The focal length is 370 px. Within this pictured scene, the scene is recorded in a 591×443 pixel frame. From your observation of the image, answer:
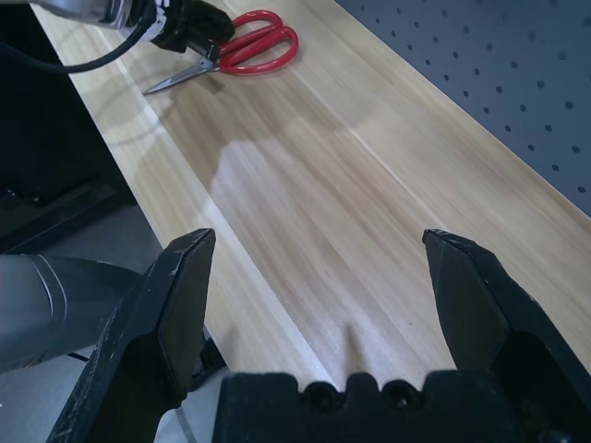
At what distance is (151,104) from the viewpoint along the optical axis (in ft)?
1.156

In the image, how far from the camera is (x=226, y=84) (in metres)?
0.361

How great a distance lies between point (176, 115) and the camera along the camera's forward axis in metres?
0.345

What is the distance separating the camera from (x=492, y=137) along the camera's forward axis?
316 millimetres

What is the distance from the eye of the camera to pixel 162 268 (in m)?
0.096

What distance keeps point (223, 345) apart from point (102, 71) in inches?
12.13

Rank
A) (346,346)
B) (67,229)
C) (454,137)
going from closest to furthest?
(346,346) < (454,137) < (67,229)

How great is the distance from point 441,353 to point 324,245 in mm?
109

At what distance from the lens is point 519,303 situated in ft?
0.269

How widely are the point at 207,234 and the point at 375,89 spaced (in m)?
0.284

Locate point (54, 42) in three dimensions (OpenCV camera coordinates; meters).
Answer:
(-0.259, -0.193, 0.397)

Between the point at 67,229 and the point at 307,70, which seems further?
the point at 67,229

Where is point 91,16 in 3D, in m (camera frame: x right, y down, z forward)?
(-0.143, -0.145, 0.259)

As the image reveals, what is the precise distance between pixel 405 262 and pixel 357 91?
0.173m

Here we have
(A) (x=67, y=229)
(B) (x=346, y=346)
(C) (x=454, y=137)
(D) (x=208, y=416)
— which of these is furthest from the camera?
(A) (x=67, y=229)

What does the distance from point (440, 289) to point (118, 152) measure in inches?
12.05

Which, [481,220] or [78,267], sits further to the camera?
[78,267]

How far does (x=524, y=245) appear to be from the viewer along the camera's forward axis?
0.271 metres

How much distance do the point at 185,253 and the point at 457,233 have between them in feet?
0.772

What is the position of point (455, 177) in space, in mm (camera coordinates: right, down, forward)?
(135, -34, 300)

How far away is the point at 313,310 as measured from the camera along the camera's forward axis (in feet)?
0.849

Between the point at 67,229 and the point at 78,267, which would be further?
the point at 67,229

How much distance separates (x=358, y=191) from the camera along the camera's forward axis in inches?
11.80
